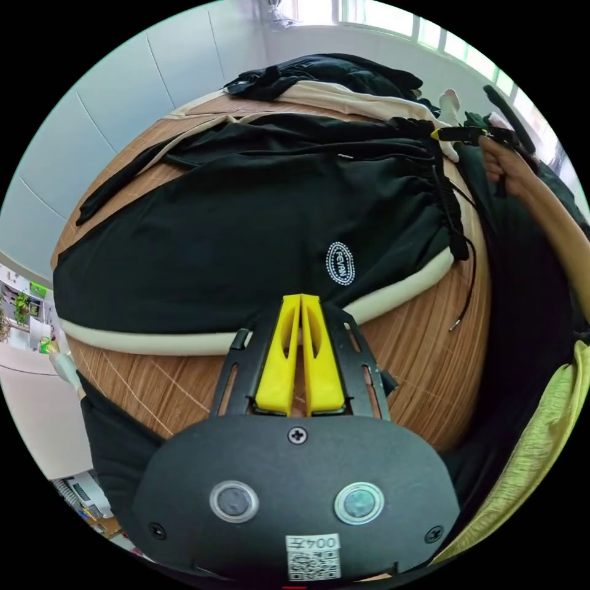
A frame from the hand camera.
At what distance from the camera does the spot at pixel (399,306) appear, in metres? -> Maybe 0.163 m.
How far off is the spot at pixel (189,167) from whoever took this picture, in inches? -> Approximately 7.9 in.
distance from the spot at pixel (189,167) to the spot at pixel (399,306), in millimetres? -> Around 365 mm, point to point.
